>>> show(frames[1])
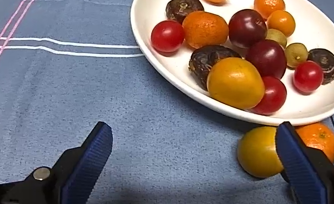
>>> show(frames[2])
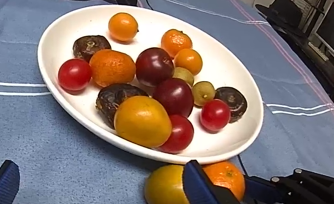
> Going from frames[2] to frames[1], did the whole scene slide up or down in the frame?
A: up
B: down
A
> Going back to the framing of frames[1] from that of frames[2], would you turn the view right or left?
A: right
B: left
B
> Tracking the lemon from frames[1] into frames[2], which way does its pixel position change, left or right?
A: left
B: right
A
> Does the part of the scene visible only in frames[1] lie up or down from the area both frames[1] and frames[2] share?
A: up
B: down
B
